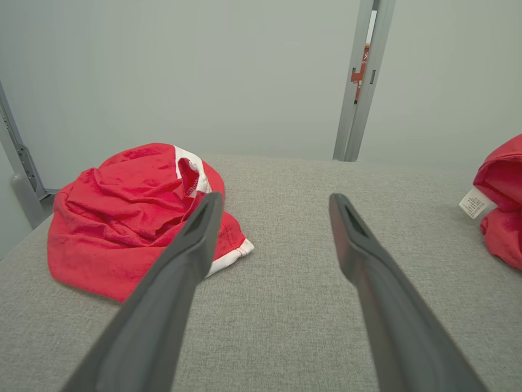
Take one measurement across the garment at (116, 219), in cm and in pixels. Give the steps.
Actual size ≈ 21.2 cm
Opposite edges: (59, 280), (183, 149)
Apparent size = sqrt((183 - 59)^2 + (280 - 149)^2) = 180 px
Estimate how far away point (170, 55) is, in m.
0.672
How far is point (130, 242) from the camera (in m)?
0.249
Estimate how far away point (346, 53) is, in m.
0.661
